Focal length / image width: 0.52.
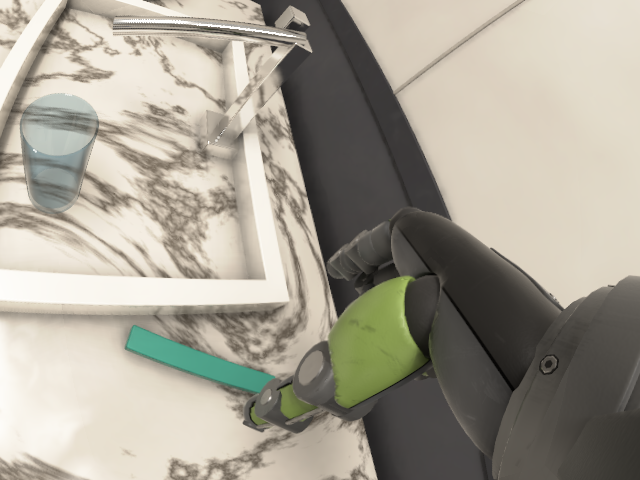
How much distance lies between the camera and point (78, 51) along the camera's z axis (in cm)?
30.7

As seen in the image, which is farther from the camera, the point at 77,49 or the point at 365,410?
the point at 77,49

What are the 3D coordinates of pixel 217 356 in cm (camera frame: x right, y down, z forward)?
(-10.0, 11.3, 29.9)

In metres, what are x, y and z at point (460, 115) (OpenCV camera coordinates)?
(0.166, -0.147, 0.349)

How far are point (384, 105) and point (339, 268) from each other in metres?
0.32

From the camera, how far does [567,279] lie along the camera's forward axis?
0.831ft

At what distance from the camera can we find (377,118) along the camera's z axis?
43.6cm

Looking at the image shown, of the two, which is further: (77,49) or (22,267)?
(77,49)

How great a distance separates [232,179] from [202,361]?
0.754 ft

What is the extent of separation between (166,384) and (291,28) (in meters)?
0.38

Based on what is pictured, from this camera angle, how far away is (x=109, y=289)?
22.4 centimetres

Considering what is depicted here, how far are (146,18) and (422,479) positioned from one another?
59.2 centimetres

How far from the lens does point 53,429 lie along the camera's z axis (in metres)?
0.17

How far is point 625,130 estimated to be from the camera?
8.23 inches

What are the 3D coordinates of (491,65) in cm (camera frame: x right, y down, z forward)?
(20.2, -20.5, 31.7)

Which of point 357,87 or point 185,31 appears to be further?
point 357,87

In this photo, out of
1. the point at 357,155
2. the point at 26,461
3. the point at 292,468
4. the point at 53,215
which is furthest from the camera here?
the point at 357,155

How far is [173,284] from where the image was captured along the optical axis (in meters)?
0.27

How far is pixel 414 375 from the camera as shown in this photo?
0.09 meters

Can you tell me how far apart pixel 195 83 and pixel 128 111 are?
0.13m

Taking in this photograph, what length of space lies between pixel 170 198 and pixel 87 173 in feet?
0.32

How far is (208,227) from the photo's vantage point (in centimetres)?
35.5

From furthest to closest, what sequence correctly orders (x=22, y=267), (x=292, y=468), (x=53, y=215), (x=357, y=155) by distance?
1. (x=357, y=155)
2. (x=292, y=468)
3. (x=53, y=215)
4. (x=22, y=267)
